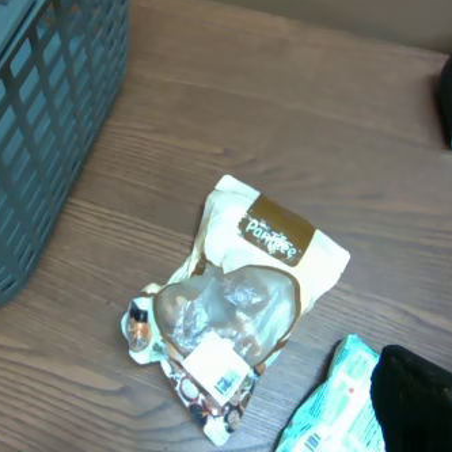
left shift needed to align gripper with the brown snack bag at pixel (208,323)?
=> no
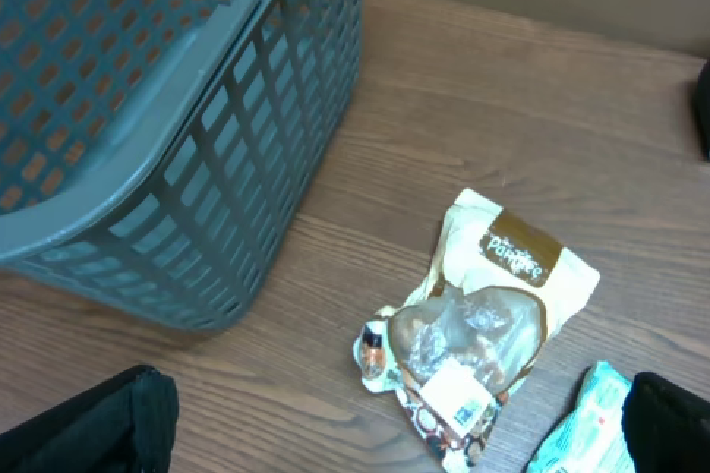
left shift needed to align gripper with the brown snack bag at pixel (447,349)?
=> no
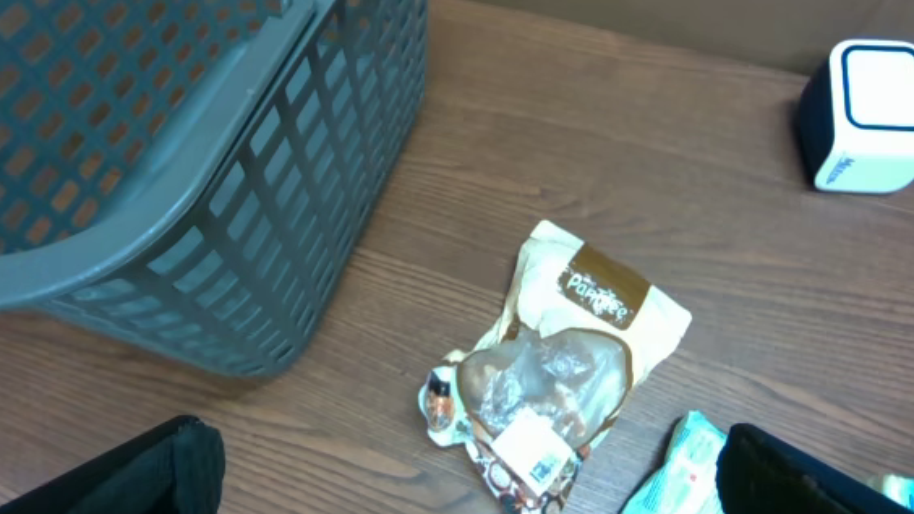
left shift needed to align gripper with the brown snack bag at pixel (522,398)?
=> no
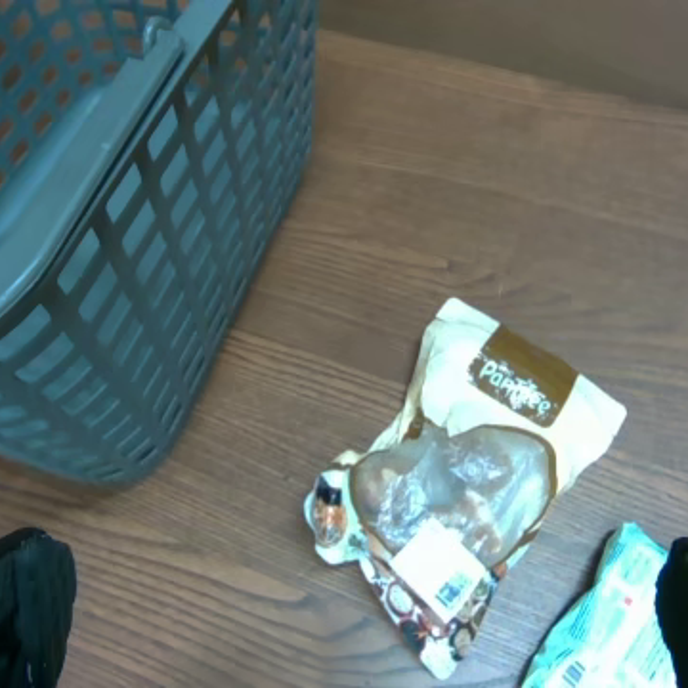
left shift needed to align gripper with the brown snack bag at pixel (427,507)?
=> no
